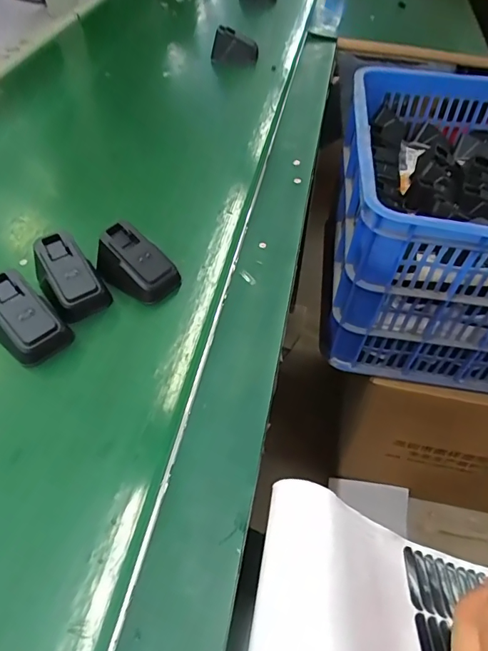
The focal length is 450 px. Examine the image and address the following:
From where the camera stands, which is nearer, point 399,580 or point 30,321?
point 399,580

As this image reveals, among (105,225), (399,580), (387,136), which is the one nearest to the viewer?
(399,580)

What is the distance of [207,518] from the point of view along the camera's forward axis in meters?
0.26

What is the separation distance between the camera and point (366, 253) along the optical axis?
1.796ft

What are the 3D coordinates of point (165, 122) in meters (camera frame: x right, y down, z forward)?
(-0.151, -0.392, 0.876)

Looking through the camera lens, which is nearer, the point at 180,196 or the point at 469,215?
the point at 469,215

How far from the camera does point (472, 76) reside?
0.74 meters

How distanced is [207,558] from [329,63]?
0.73 meters

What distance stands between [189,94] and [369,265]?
1.582ft

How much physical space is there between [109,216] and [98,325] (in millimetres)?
773

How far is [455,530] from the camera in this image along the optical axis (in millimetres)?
947

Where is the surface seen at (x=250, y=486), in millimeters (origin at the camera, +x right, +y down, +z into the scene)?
(4, 95, 268)

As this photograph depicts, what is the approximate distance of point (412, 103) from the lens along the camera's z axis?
0.81 metres

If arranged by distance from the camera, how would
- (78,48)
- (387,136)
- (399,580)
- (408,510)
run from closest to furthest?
(399,580) → (387,136) → (78,48) → (408,510)

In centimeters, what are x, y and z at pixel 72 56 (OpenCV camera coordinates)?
(-31.7, -49.6, 83.9)

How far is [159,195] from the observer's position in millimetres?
1008

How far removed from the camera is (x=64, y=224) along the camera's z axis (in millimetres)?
1079

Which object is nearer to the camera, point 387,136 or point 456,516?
point 387,136

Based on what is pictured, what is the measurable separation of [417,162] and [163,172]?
0.51 meters

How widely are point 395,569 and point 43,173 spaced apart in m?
1.02

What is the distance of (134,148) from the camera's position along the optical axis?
3.090ft

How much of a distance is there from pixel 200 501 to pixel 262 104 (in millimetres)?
653

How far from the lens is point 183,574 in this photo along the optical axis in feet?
0.79
